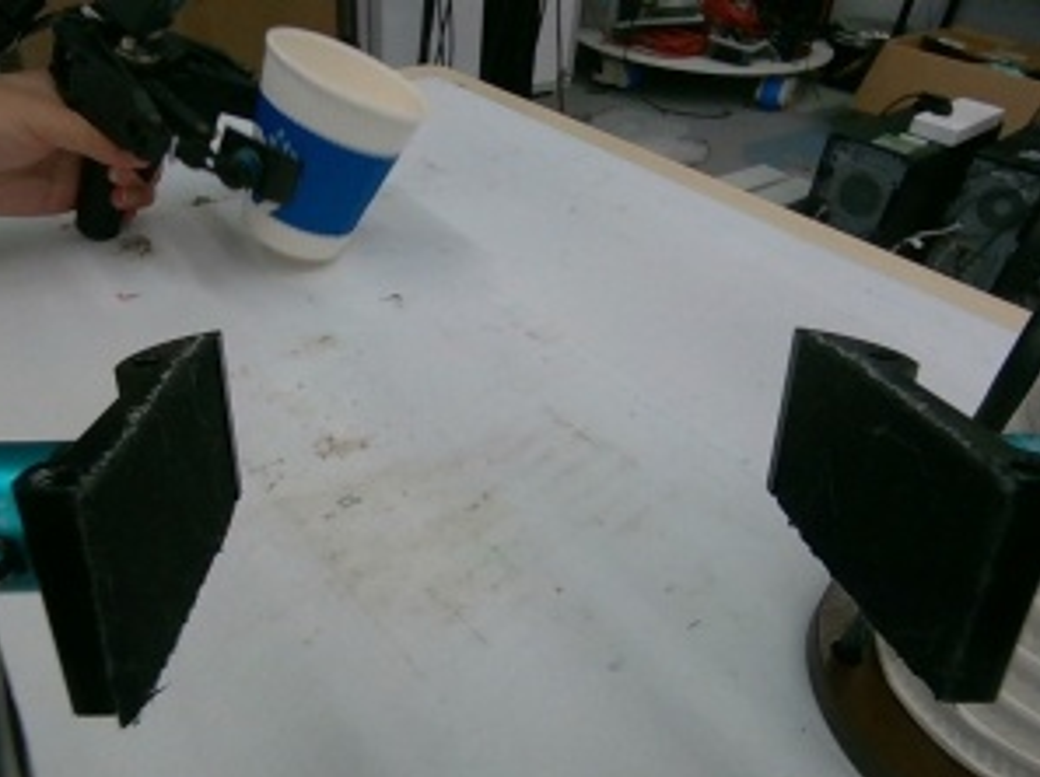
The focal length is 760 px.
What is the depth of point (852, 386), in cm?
9.1
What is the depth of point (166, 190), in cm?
48.9
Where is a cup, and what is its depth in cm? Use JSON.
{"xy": [337, 113], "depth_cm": 35.2}
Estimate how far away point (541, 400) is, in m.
0.334
